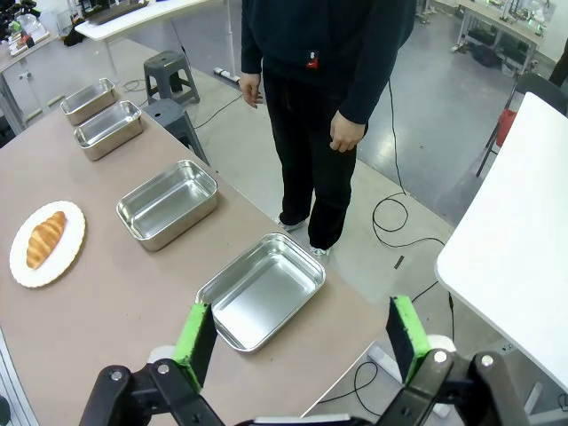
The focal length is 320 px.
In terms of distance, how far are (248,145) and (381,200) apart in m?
0.924

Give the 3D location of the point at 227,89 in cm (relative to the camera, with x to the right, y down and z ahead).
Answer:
(-47.6, -108.5, 250.3)

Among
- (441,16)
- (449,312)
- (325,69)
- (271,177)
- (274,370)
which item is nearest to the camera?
(274,370)

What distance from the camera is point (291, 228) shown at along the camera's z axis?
1.634 metres

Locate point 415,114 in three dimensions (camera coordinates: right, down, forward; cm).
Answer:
(103.9, -83.4, 230.8)

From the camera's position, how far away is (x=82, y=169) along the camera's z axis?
0.710 m

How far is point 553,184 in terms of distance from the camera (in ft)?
2.331

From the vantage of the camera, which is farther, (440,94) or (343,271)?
(440,94)

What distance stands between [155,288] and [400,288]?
123.9 cm

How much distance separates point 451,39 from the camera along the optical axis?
11.178 ft

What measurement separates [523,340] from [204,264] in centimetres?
62.5

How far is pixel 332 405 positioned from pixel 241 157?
152.1 centimetres

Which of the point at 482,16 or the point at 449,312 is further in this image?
the point at 482,16

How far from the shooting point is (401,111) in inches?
91.67

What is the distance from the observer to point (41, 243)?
0.535 metres

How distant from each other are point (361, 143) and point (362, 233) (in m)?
0.746

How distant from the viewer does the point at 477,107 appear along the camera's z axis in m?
2.433

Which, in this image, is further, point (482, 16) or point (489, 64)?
point (489, 64)

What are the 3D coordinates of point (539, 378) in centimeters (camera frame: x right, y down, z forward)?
(127.9, 80.0, 109.4)

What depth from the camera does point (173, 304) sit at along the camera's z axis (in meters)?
0.512

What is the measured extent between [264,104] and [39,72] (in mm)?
3251

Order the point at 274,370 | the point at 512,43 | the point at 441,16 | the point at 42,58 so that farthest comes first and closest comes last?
the point at 441,16
the point at 42,58
the point at 512,43
the point at 274,370

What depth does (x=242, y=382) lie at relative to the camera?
0.437m
